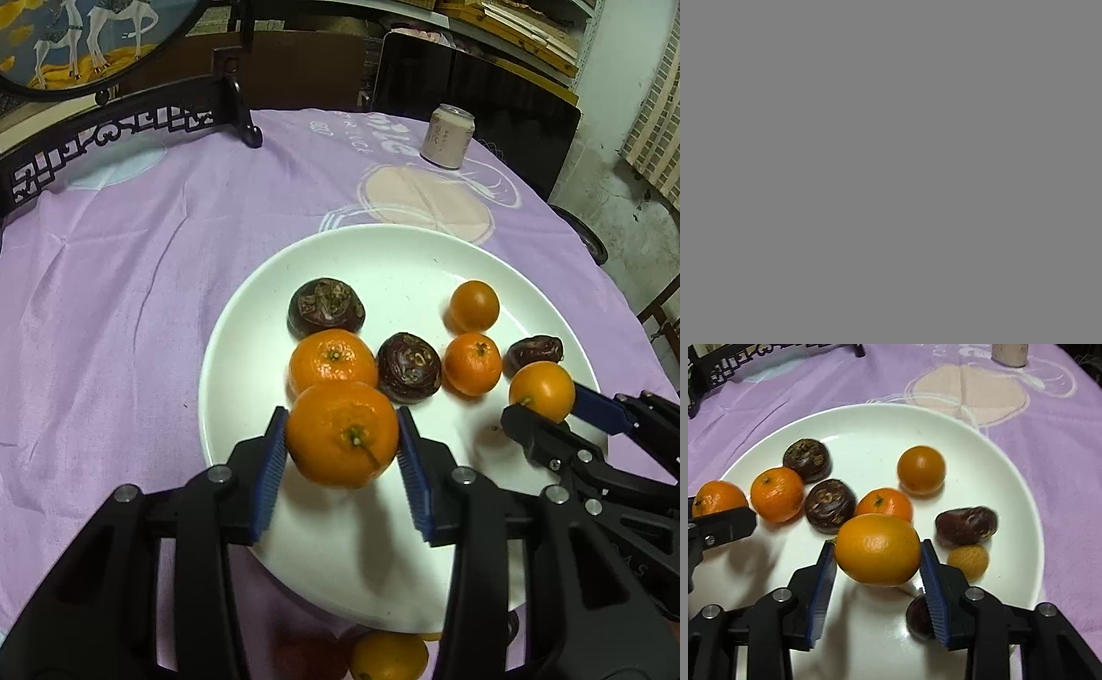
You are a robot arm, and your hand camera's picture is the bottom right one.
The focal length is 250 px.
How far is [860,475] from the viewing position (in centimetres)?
21.3

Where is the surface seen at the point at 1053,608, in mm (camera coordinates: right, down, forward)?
(54, 34, 69)

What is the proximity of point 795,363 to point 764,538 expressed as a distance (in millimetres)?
413

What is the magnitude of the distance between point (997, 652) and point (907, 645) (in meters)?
0.092

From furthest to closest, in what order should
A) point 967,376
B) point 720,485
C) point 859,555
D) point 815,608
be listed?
1. point 967,376
2. point 720,485
3. point 859,555
4. point 815,608

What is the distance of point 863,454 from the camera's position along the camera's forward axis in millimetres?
224

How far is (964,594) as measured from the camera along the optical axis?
0.079 m

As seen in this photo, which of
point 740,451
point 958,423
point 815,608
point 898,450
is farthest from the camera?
point 740,451

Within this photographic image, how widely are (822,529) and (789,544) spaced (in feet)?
0.105

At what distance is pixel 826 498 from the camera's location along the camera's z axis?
6.82 inches

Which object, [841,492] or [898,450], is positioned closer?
[841,492]

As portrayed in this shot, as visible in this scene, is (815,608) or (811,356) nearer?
(815,608)

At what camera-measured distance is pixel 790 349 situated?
0.408 m

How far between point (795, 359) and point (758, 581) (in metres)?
0.473

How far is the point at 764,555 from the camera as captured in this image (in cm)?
17.5

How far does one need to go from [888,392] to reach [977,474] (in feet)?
0.615

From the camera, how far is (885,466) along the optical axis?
215 millimetres

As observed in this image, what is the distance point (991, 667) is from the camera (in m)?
0.051

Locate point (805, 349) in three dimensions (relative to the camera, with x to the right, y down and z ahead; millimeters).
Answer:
(-184, -334, 420)

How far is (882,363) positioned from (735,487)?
0.331 meters

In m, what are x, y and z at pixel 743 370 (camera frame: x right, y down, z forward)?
(-0.323, -0.295, 0.403)

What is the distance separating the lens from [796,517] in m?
0.193

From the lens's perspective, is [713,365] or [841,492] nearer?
[841,492]
